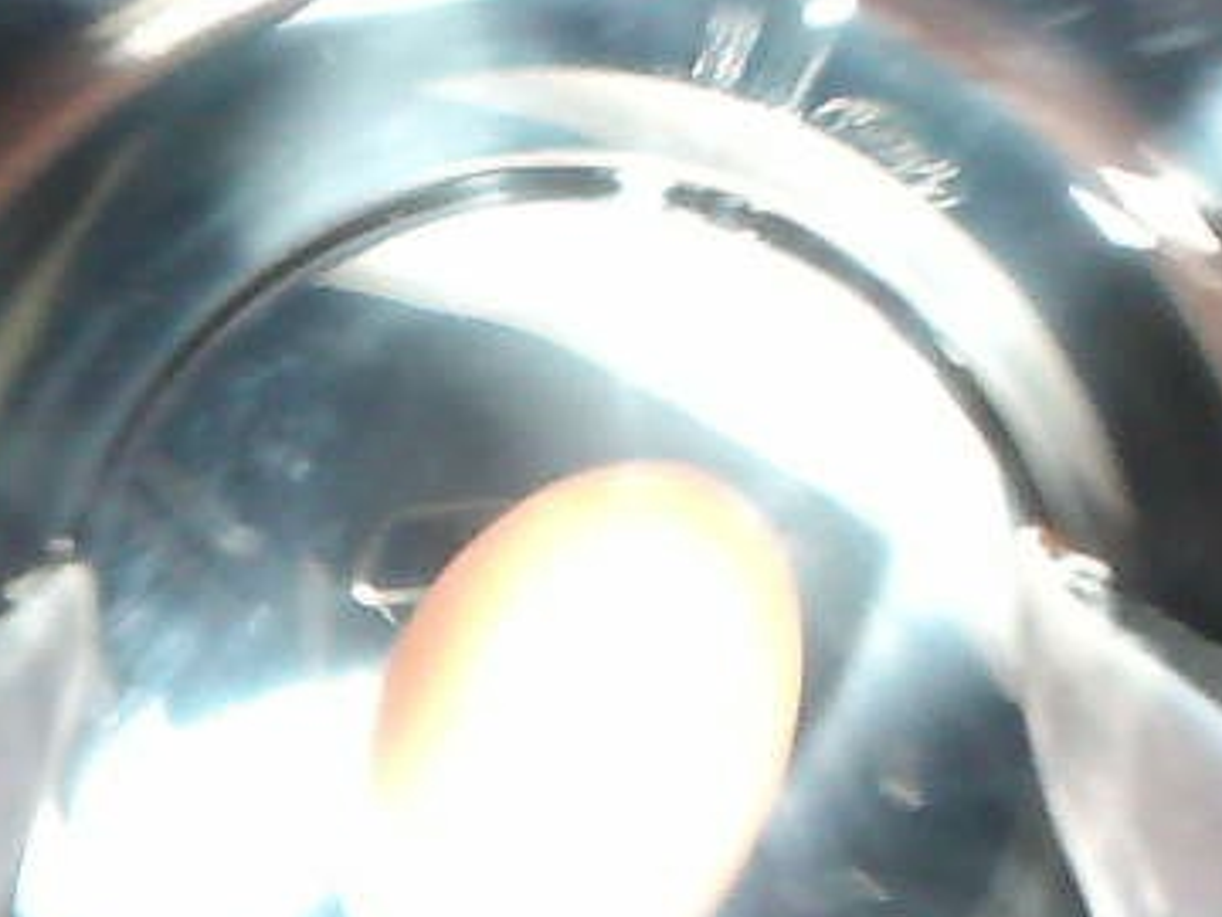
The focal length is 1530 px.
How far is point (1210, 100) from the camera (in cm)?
15.5
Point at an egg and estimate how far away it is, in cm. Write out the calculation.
Pixel: (595, 677)
Endpoints: (378, 709), (779, 783)
Apparent span = sqrt((779 - 378)**2 + (783 - 709)**2) = 408 px
Physical span ~ 4.3 cm
Distance = focal length * physical span / apparent span = 1530 * 4.3 / 408 = 16.1 cm
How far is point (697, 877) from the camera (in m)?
0.15
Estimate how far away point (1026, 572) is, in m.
0.11
